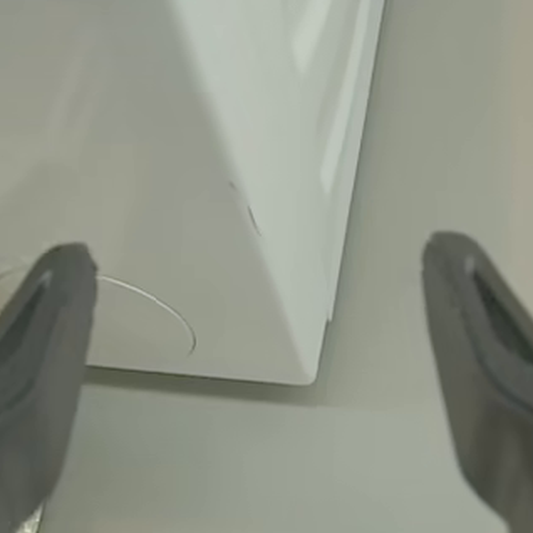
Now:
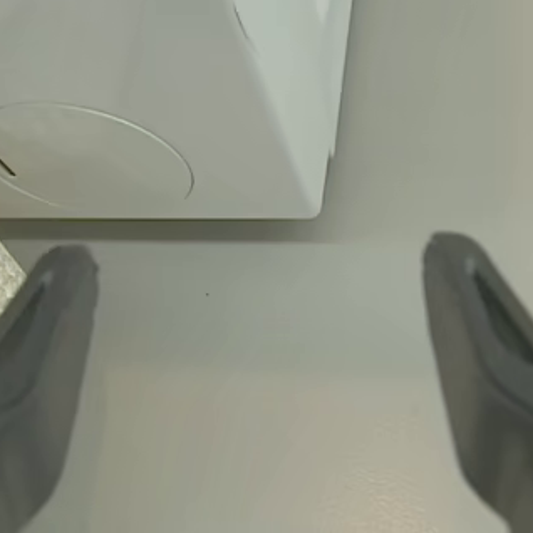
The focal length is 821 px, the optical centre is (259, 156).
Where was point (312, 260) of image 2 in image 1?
[306, 422]
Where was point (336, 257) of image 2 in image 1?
[329, 419]
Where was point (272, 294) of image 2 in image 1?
[263, 456]
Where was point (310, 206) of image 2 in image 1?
[306, 372]
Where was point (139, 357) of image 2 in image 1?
[128, 512]
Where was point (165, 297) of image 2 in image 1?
[157, 450]
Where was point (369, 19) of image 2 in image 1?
[372, 184]
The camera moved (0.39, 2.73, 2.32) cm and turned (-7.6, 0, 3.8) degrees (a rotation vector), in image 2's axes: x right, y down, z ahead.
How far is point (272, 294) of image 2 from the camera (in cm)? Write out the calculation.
Match in image 1: (263, 456)
Lens distortion: small
With the camera's turn undone = (263, 456) rotated by (7.6, 0, -3.8) degrees = (278, 337)
Disparity in y = 337 - 294 = 43 px
Pixels from centre = 337 - 156 = 181 px
Depth = (focal length * move down - pixels from centre * move ahead) / disparity = (821 * 2.73 - 181 * 2.32) / 43 = (2241.33 - 419.92) / 43 = 1821.41 / 43 = 42.4 cm
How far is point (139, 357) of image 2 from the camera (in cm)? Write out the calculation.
Match in image 1: (128, 512)
Lens distortion: small
With the camera's turn undone = (128, 512) rotated by (7.6, 0, -3.8) degrees = (153, 396)
Disparity in y = 396 - 357 = 39 px
Pixels from centre = 396 - 156 = 240 px
Depth = (focal length * move down - pixels from centre * move ahead) / disparity = (821 * 2.73 - 240 * 2.32) / 39 = (2241.33 - 556.8) / 39 = 1684.53 / 39 = 43.2 cm
